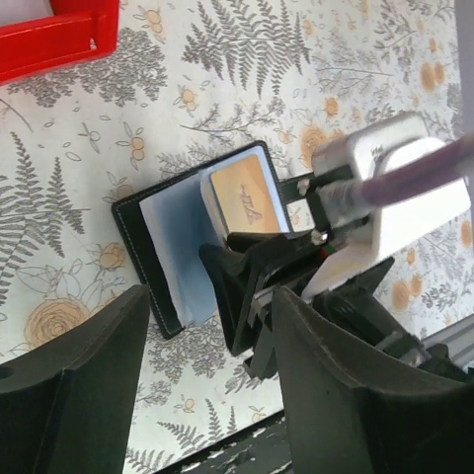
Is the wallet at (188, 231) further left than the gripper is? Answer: yes
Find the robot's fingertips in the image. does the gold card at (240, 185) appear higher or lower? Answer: The gold card at (240, 185) is higher in the image.
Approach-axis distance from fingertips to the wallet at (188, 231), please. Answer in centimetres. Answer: About 11.9cm.
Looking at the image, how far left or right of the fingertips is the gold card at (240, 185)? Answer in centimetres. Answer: 2.0cm right, roughly.
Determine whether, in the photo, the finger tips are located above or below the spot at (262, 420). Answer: The finger tips appear above the spot at (262, 420) in the photo.
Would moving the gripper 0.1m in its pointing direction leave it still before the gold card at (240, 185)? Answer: yes
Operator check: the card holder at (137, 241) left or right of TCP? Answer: Looks like left.
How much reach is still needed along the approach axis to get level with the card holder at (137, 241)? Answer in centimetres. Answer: Still 10.0cm.
